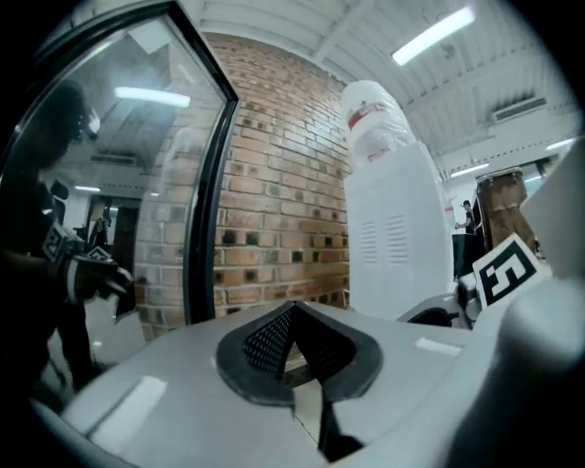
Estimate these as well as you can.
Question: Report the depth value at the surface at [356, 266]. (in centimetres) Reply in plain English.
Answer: The surface at [356, 266] is at a depth of 39.5 centimetres.

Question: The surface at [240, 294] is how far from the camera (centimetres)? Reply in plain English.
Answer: The camera sees the surface at [240, 294] at a depth of 39.6 centimetres.

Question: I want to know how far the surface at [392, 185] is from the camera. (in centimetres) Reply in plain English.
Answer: The camera depth at the surface at [392, 185] is 30.1 centimetres.

